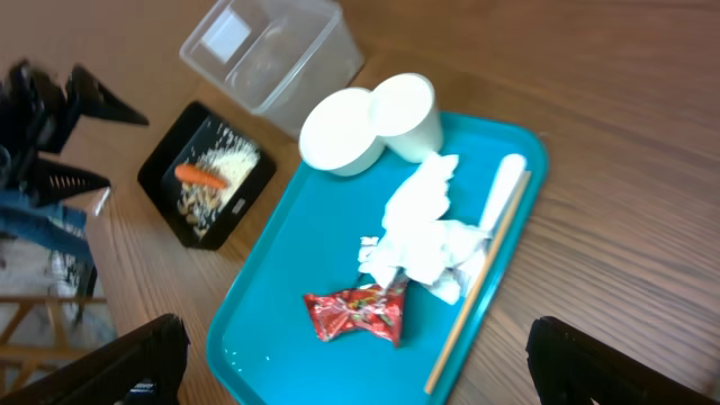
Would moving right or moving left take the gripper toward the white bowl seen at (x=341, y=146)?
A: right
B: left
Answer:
B
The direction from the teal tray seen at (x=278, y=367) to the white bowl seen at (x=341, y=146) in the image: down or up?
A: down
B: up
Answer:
B
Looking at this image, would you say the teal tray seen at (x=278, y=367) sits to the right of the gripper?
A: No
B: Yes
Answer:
A
